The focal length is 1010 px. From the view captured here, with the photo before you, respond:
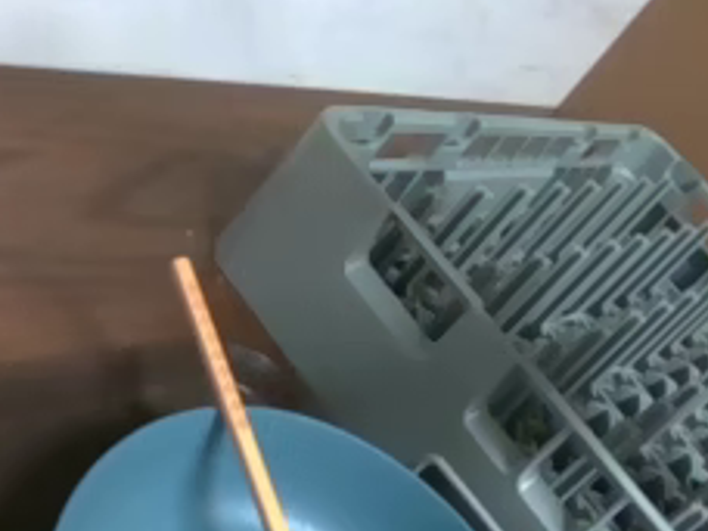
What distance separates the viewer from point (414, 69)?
85.2cm

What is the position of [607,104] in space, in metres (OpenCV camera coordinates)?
(0.278, -0.178, 1.084)

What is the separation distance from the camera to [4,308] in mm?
451

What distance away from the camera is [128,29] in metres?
0.620

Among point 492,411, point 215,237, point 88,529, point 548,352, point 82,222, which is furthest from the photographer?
point 548,352

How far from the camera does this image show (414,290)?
495mm

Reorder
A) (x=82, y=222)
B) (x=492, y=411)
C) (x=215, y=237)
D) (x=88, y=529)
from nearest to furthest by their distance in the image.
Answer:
(x=88, y=529) < (x=492, y=411) < (x=82, y=222) < (x=215, y=237)

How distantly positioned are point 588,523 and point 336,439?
0.402 ft

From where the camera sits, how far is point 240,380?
49.3 cm

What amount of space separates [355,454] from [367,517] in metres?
0.027

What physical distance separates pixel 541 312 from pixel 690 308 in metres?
0.195

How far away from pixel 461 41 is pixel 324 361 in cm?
43.5

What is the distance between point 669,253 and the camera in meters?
0.844

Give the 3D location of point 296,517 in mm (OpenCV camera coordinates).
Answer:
(-22, 103, 420)

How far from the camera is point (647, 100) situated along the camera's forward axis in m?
1.056

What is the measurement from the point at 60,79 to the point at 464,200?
25.8 centimetres

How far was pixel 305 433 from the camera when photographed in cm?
41.6

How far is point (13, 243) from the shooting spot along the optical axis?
1.582 ft

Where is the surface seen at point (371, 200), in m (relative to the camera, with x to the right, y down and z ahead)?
(0.010, -0.032, 0.499)

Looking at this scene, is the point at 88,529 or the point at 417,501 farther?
the point at 417,501

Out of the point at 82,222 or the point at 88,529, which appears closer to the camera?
the point at 88,529

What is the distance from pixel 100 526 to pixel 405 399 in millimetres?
176

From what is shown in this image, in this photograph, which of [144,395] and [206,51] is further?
[206,51]
